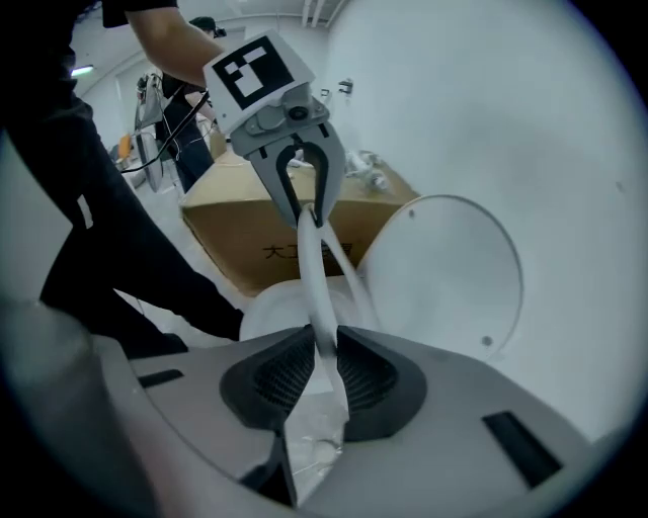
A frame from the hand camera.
The estimated depth of the surface at <412, 122> from the camera is 486 mm.
The vector from the surface at <351, 196> to the surface at <407, 239> has a length of 215 mm.
Seen from the camera, the surface at <351, 196> lies at a depth of 449 mm.
